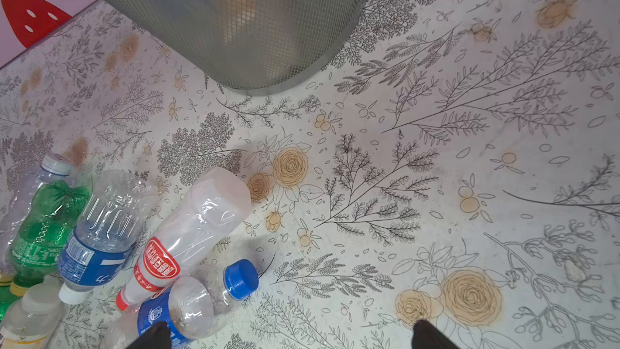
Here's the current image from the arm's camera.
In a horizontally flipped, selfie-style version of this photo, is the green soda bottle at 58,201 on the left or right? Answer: right
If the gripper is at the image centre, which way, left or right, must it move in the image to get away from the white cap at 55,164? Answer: right
